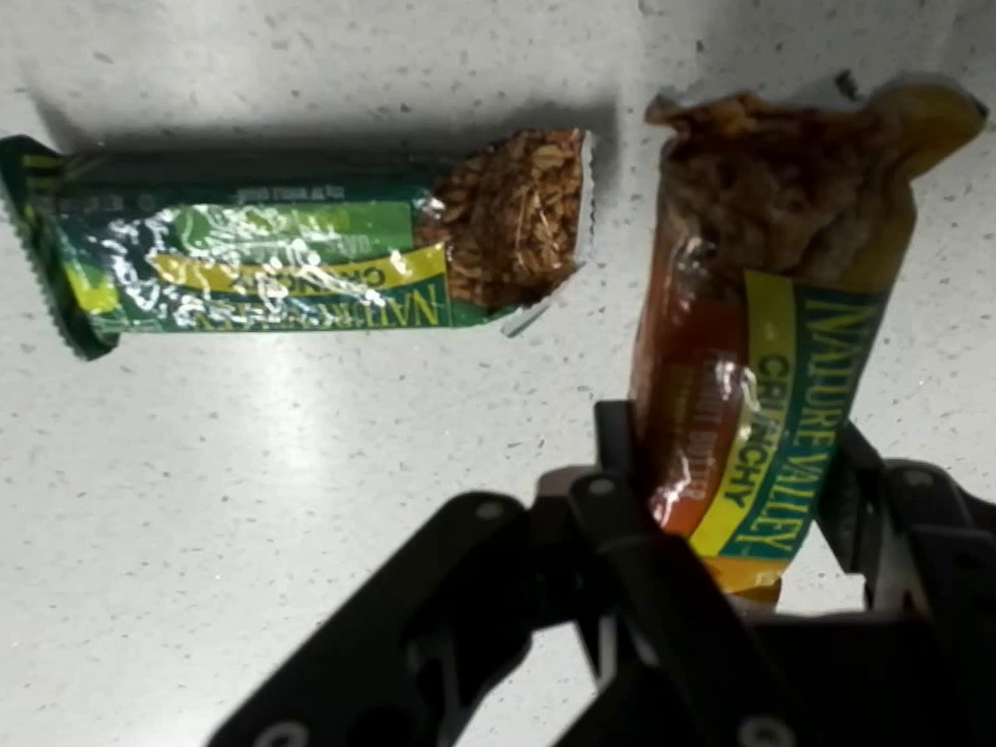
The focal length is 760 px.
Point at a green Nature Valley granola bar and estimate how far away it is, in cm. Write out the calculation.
Location: (185, 242)
Opposite edges: (25, 248), (581, 241)
Span in the image = √((581 - 25)² + (248 - 241)²) = 556 px
Real span ≈ 12.9 cm
Distance = focal length · real span / span in the image = 760 · 12.9 / 556 = 17.6 cm
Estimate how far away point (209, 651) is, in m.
0.32
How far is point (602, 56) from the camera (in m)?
0.17
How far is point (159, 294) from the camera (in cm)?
17.9
